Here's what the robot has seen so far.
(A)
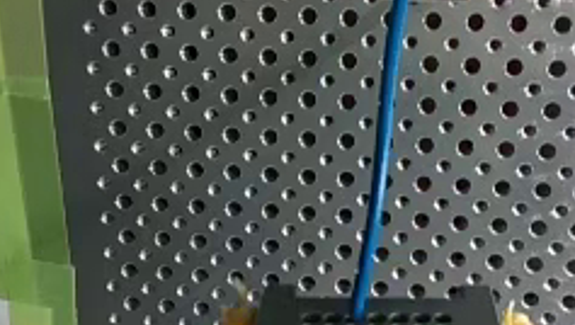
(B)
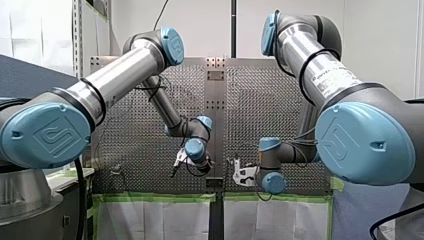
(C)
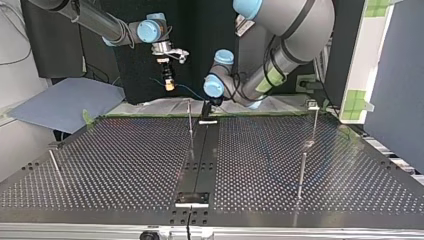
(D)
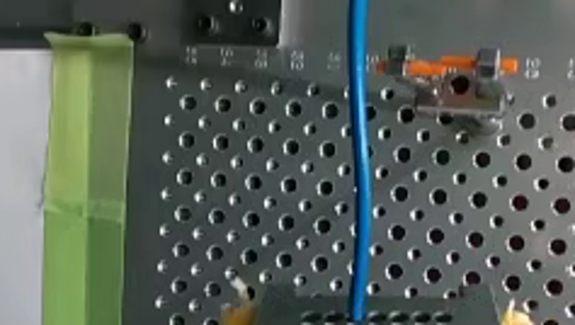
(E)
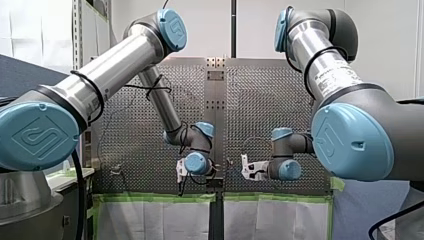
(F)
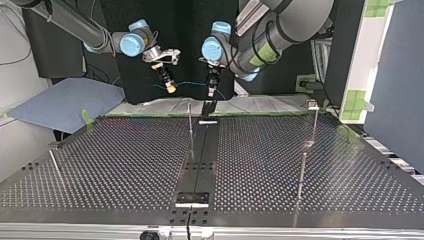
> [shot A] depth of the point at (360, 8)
It's roughly 355 mm from the lens.
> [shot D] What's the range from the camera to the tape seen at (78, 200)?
Close to 429 mm.
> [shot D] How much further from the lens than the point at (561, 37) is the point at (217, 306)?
It's 54 mm deeper.
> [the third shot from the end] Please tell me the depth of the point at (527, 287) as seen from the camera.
That's 347 mm.
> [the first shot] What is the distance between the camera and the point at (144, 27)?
381 mm or so.
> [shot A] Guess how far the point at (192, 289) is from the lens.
It's 410 mm away.
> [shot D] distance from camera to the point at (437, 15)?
I'd say 366 mm.
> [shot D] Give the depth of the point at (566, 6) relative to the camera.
That's 346 mm.
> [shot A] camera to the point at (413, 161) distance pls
Roughly 367 mm from the viewpoint.
